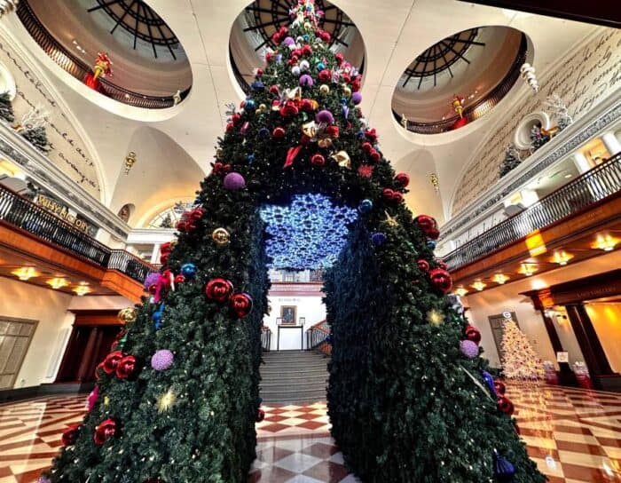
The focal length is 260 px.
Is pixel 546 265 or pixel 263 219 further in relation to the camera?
pixel 546 265

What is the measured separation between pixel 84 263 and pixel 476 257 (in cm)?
1098

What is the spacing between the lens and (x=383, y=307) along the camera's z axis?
1.75 m

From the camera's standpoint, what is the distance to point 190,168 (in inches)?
422

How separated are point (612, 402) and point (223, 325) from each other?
6962mm

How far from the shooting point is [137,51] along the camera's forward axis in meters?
10.4

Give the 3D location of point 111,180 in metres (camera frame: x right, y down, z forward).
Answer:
(-7.35, -2.24, 9.45)

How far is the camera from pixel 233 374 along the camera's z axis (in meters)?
1.40

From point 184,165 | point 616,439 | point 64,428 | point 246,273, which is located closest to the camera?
point 246,273

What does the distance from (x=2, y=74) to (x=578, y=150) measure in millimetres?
14028

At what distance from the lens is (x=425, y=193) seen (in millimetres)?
12094

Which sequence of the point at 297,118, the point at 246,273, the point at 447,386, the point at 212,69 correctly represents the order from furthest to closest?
1. the point at 212,69
2. the point at 297,118
3. the point at 246,273
4. the point at 447,386

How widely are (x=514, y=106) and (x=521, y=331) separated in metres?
7.45

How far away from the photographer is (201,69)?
7.97 meters

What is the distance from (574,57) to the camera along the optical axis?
7.07 m

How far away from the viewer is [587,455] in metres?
2.42

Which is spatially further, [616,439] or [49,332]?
[49,332]

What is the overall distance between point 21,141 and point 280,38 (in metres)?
7.19

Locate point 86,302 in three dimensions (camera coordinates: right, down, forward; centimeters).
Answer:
(-711, 193, 812)

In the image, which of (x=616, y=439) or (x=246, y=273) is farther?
(x=616, y=439)

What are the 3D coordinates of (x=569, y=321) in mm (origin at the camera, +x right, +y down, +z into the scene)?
(6589, 2046, 6520)

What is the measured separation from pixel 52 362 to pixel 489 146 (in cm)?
1597

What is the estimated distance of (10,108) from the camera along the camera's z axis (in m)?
6.12
